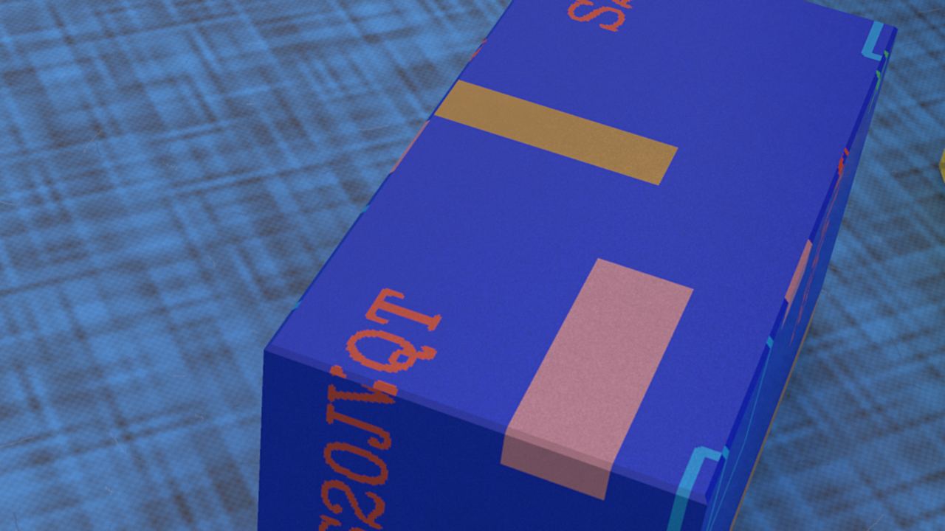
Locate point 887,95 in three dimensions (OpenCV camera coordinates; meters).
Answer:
(0.101, -0.041, 0.463)

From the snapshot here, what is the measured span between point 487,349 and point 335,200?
144 mm

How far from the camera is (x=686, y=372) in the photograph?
27.5 centimetres

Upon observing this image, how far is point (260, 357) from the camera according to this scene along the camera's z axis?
1.228 ft

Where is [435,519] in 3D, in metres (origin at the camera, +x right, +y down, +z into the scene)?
(-0.005, 0.037, 0.279)

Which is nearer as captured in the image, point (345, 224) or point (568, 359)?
point (568, 359)

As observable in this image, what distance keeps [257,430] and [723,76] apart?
11.0 cm

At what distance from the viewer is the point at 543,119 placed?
1.042 feet

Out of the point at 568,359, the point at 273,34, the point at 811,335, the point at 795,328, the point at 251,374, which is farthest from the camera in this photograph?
the point at 273,34

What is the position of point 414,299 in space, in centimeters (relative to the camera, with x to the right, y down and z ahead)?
(-0.9, 0.5, 28.1)

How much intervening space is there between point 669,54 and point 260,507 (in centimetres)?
10.9

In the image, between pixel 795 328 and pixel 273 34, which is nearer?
pixel 795 328

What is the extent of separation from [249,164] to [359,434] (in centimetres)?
15.6

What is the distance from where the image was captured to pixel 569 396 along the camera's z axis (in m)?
0.27

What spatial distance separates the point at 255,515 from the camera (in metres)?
0.34

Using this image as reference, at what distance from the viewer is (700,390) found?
27.2 cm

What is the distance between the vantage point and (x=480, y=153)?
0.31 metres

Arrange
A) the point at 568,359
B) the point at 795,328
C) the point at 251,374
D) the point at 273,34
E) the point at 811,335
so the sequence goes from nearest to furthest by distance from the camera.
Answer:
1. the point at 568,359
2. the point at 795,328
3. the point at 251,374
4. the point at 811,335
5. the point at 273,34

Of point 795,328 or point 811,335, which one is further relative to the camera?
point 811,335

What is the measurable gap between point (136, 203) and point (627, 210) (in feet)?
0.47

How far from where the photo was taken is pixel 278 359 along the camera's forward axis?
271mm

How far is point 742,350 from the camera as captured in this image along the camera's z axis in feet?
0.92

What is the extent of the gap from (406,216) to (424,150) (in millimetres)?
17
